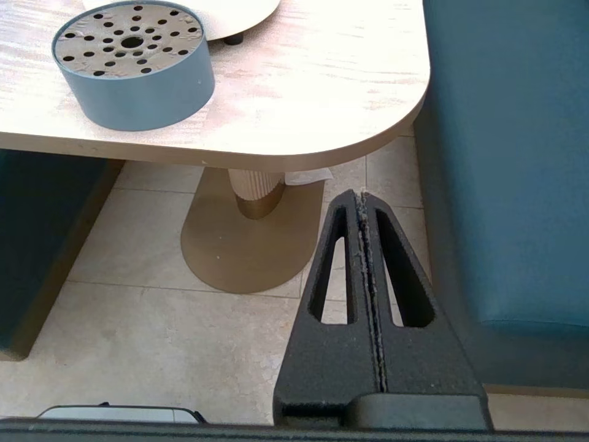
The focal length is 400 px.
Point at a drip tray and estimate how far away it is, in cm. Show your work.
Location: (132, 64)
Endpoints: (66, 80), (207, 50)
Span in the image = sqrt((207 - 66)^2 + (80 - 50)^2) = 144 px
Actual span ≈ 10.9 cm
Distance = focal length * actual span / span in the image = 400 * 10.9 / 144 = 30.3 cm
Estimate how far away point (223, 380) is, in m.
0.896
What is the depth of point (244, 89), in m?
0.363
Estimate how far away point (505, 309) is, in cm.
56.9
